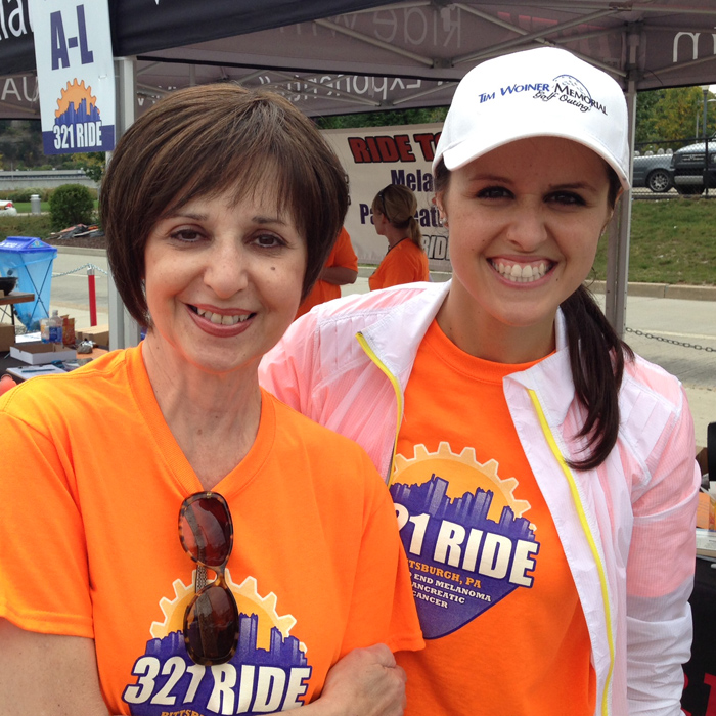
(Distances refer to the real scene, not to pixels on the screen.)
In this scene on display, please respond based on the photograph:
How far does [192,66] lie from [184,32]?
160 inches

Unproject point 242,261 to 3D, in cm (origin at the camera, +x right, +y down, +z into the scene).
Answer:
(-16, -14, 112)

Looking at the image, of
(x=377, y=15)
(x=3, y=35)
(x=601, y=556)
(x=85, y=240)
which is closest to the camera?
(x=601, y=556)

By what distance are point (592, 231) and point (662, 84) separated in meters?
4.32

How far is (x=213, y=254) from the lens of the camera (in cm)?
111

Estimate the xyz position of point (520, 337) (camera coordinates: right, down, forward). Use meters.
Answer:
(0.32, -0.04, 1.54)

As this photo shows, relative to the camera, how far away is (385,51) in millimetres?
5320

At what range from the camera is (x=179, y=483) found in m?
1.12

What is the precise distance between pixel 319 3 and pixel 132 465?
191 centimetres

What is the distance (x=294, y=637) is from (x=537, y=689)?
54 cm

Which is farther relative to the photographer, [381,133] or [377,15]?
[381,133]

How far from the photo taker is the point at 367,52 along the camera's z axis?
17.3ft

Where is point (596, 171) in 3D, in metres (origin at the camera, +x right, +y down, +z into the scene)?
(0.41, -0.32, 1.37)

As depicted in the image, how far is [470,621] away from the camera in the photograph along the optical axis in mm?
1401

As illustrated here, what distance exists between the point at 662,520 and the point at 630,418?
19 cm

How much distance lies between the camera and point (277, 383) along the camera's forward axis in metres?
1.69

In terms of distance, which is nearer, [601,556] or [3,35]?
[601,556]

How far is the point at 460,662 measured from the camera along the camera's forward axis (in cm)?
142

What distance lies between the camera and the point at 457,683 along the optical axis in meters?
1.42

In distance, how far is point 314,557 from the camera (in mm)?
1186

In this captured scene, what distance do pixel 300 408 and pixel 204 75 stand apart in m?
6.28

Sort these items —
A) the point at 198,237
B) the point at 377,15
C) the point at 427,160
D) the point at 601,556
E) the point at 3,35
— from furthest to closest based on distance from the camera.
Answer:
the point at 427,160 → the point at 377,15 → the point at 3,35 → the point at 601,556 → the point at 198,237

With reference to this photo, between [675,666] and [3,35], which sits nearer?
[675,666]
